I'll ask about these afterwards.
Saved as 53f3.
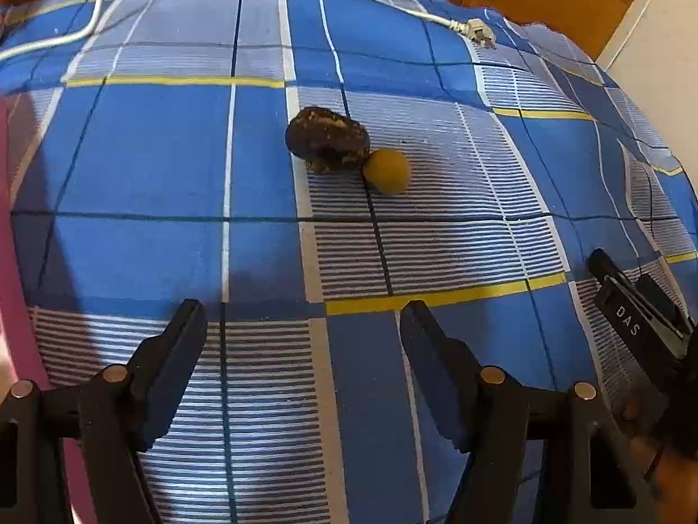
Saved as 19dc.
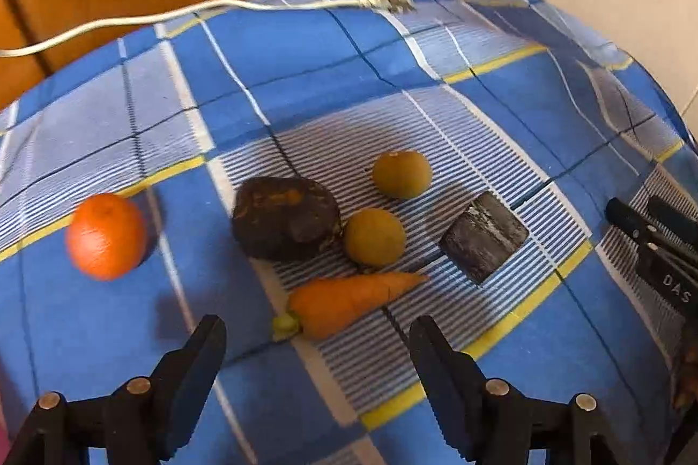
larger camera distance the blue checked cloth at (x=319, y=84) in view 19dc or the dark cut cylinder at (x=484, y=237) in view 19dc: blue checked cloth
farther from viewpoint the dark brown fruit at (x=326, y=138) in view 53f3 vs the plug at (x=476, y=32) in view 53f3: plug
